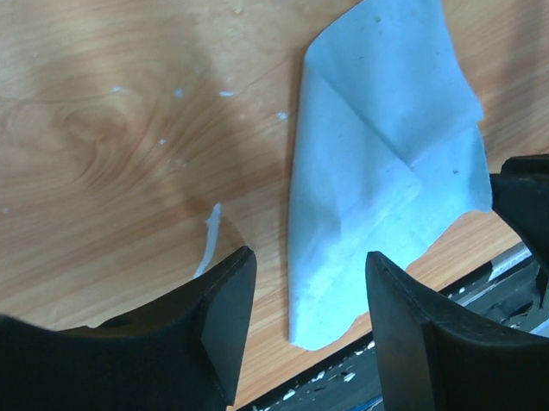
**Work out how far the spot at pixel [66, 252] is from the spot at pixel [438, 189]. Answer in millimeters. Return JSON.**
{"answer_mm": 154}

**between the spot at pixel [257, 339] and the spot at pixel [20, 94] which is further from camera
Return JSON.**
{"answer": "spot at pixel [257, 339]"}

**camera to the spot at pixel [331, 271] distance pls
Answer in millimeters. Return JSON.**
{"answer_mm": 172}

**quick q: the spot at pixel [147, 257] under 200 mm from the cam? Return JSON.**
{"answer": true}

**I want to know how far the spot at pixel [438, 189] is from the camera. Answer in millimeters. Return JSON.**
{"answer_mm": 171}

**Give the 3D distance separating the spot at pixel [147, 257] and the spot at pixel [257, 339]. Answer in millimeters. Return JSON.**
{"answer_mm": 74}

